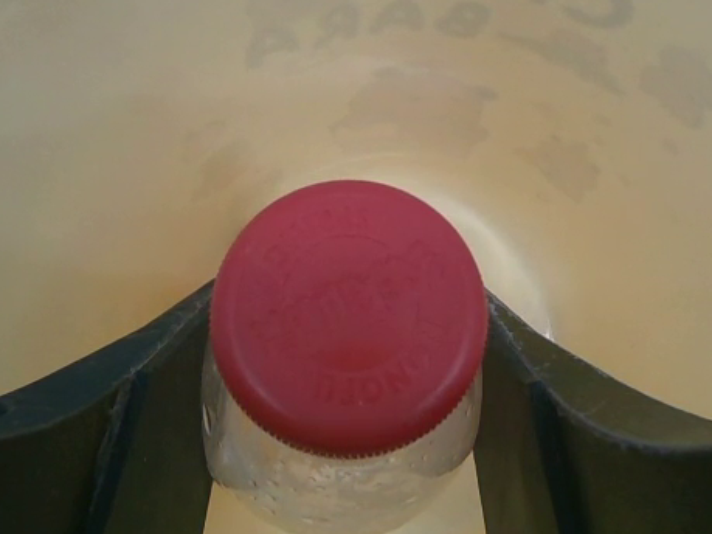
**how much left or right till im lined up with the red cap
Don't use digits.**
right: three millimetres

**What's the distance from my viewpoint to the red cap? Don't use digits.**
ninety-six millimetres

